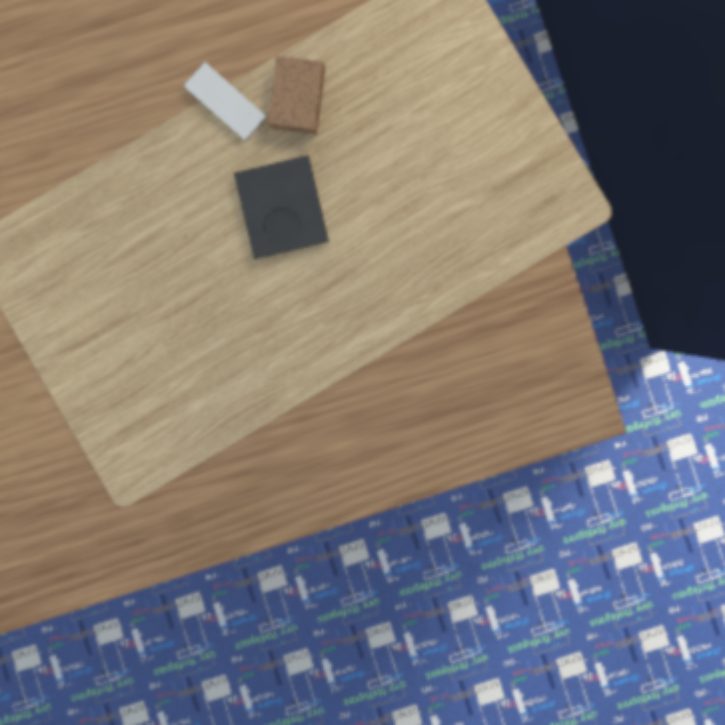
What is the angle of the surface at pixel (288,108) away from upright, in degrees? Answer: 90 deg
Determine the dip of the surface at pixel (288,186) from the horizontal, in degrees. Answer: 0 deg
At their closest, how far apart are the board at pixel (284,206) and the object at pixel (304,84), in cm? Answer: 2.5 centimeters
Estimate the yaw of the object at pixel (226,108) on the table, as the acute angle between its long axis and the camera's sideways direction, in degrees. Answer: 42 deg
